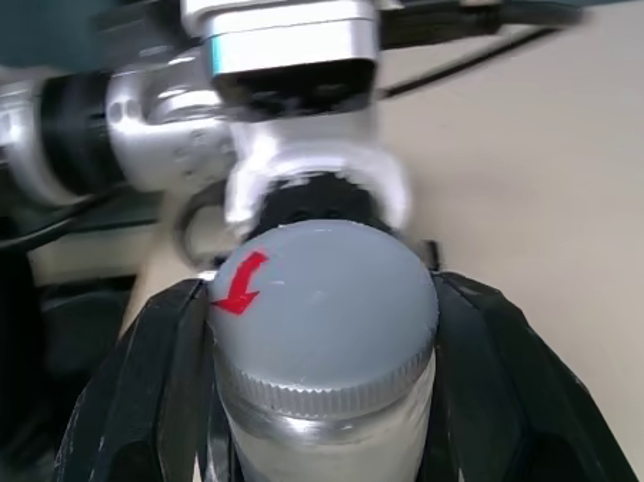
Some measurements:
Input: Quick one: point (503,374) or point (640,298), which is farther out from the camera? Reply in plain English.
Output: Of point (640,298) and point (503,374), the one with the larger depth is point (640,298).
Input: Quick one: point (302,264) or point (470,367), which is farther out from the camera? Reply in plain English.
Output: Of point (470,367) and point (302,264), the one with the larger depth is point (302,264).
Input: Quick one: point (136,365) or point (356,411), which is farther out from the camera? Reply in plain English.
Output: Of point (356,411) and point (136,365), the one with the larger depth is point (356,411).
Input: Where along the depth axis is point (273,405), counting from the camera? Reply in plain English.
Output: From where the picture was taken, point (273,405) is about 0.114 meters away.
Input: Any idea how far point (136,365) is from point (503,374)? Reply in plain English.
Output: distance from point (136,365) to point (503,374) is roughly 0.059 meters
